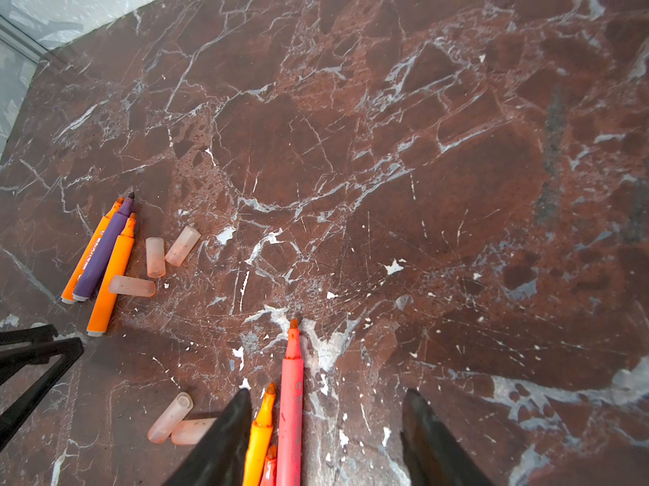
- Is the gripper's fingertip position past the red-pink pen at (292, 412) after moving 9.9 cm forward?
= Yes
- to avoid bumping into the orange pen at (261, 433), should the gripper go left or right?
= right
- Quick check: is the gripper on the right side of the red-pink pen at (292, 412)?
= Yes
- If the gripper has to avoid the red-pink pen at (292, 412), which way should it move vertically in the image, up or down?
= up
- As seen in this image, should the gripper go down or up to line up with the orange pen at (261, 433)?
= down
